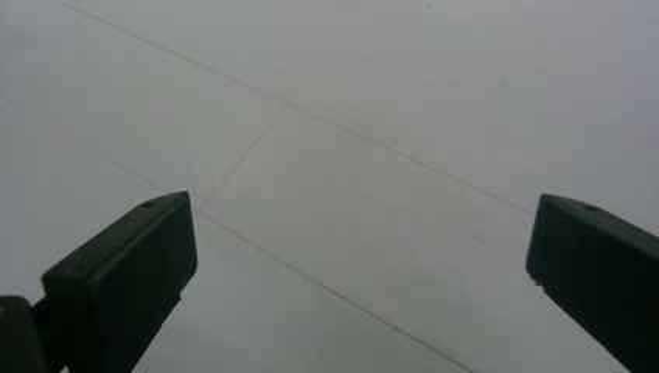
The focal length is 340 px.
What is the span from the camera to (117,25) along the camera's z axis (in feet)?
0.881

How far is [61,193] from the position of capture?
0.645 ft

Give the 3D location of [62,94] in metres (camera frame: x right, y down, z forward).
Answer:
(-0.185, -0.064, 0.234)

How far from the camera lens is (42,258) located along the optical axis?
0.178 m

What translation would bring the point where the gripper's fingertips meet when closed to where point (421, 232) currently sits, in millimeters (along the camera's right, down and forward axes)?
(42, 19, 73)

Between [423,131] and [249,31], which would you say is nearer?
[423,131]

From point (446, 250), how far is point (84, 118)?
0.243 m

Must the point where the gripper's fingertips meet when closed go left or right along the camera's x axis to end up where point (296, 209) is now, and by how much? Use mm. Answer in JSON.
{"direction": "left", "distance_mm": 27}

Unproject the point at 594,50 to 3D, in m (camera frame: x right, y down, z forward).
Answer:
(0.202, -0.103, 0.255)

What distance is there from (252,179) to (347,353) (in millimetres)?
108

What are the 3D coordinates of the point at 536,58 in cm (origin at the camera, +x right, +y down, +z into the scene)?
(15.6, -9.6, 25.1)

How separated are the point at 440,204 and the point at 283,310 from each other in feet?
0.340

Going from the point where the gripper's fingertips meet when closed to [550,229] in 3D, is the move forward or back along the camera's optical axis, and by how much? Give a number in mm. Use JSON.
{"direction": "back", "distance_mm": 27}

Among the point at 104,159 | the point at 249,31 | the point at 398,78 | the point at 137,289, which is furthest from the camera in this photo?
the point at 249,31

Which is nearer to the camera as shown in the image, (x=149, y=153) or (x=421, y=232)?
(x=421, y=232)

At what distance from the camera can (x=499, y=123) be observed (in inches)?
8.72

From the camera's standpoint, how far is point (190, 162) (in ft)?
0.678

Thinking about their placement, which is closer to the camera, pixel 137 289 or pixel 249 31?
pixel 137 289

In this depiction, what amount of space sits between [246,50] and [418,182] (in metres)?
0.163

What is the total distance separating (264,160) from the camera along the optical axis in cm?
20.7

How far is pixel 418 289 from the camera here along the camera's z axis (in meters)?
0.171

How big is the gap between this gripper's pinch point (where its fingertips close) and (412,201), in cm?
9.1

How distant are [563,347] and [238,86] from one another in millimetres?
241

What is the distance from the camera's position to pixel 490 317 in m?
0.165

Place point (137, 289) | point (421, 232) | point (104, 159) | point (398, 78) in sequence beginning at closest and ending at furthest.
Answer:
point (137, 289)
point (421, 232)
point (104, 159)
point (398, 78)

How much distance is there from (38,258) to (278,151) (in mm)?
141

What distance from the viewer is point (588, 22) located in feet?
0.887
